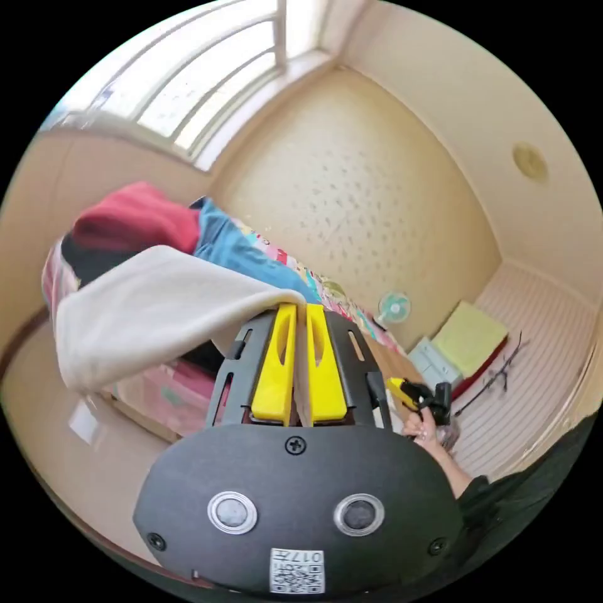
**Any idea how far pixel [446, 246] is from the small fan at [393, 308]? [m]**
1.86

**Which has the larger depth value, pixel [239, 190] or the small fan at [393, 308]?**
small fan at [393, 308]

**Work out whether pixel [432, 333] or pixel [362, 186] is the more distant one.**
pixel [432, 333]

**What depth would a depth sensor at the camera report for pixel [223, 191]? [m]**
2.28

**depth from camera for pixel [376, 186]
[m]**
2.39

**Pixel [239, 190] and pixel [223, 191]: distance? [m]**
0.28

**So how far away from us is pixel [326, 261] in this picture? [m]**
2.94

